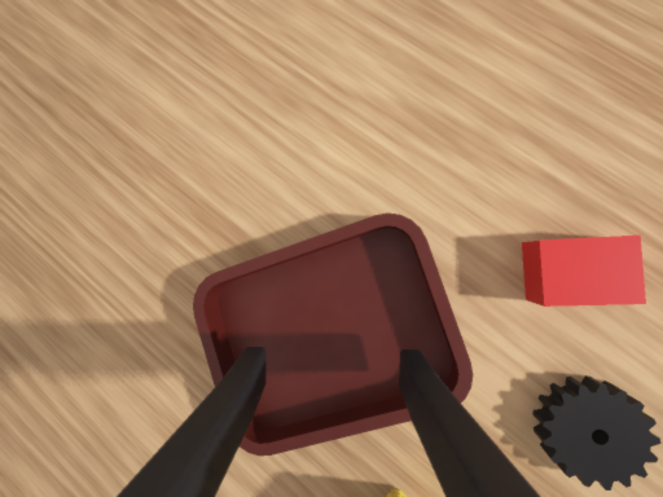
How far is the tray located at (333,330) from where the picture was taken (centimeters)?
17.4 centimetres
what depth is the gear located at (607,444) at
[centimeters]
14.3 centimetres
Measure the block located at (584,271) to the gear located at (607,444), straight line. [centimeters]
7.9 centimetres
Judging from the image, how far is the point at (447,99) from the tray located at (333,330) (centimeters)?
13.7 centimetres
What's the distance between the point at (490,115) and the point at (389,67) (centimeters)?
5.9 centimetres
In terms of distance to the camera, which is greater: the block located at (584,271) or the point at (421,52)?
the point at (421,52)
